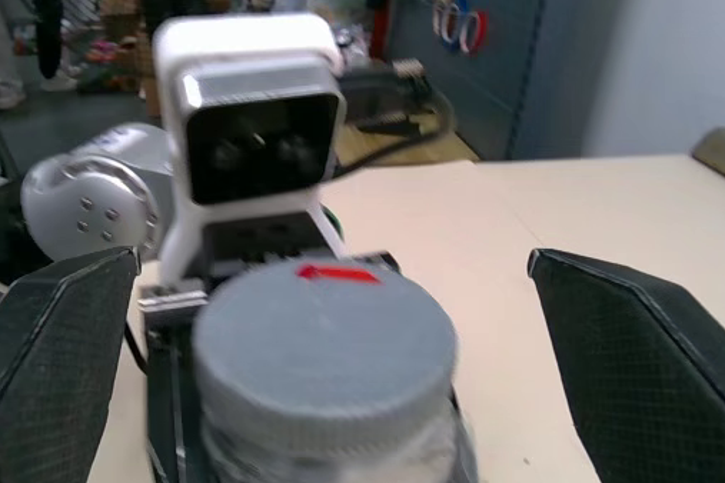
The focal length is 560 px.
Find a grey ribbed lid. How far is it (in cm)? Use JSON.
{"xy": [316, 366], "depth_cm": 8.7}
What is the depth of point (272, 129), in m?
0.149
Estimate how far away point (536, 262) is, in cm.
9.9
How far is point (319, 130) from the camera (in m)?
0.156
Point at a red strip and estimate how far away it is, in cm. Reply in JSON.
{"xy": [308, 272], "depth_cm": 10.9}
